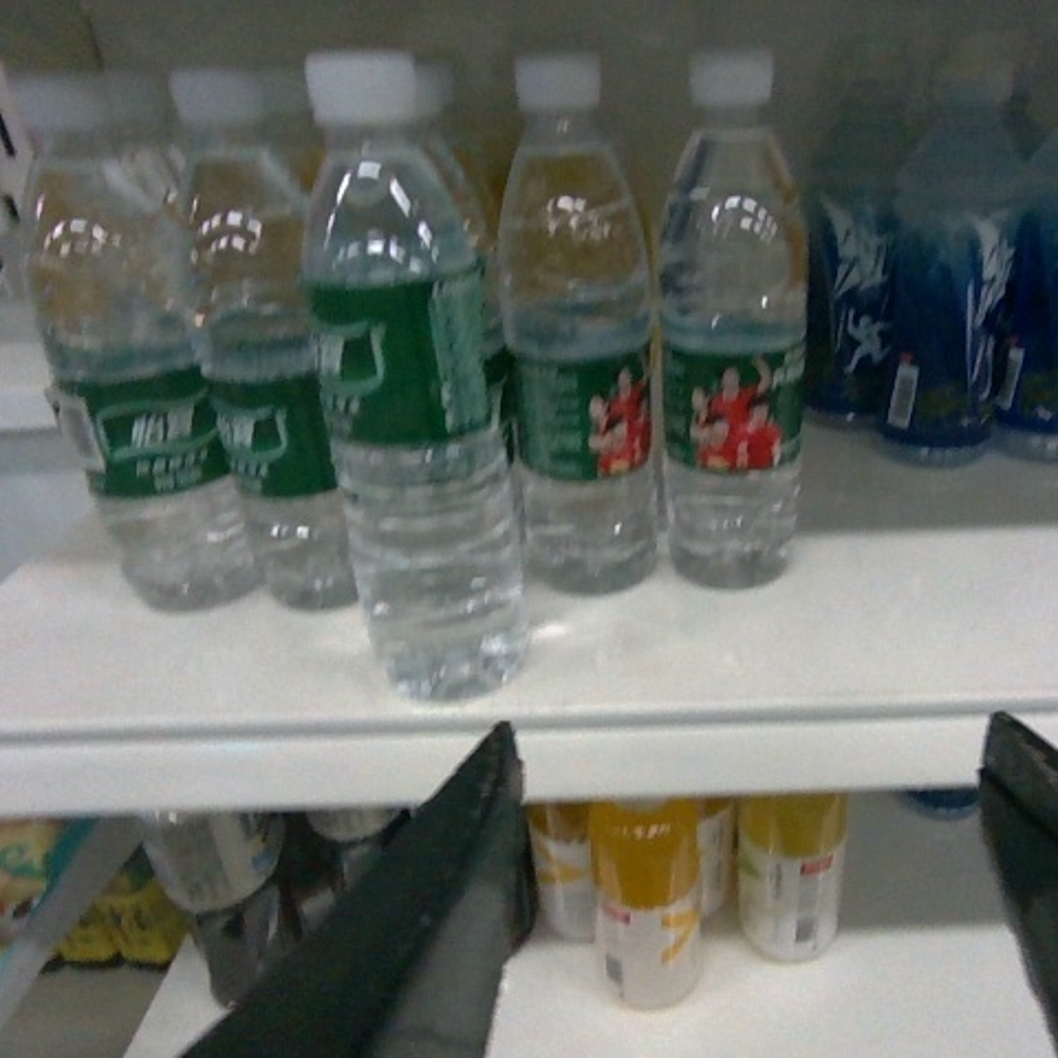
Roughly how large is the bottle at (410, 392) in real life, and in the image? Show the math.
Physical size ≈ 22.8 cm
Endpoints: (356, 53), (460, 698)
Apparent size = √((460 - 356)² + (698 - 53)²) = 653 px
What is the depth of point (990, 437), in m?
0.541
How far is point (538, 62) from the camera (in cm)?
32.0
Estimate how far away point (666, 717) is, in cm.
34.7
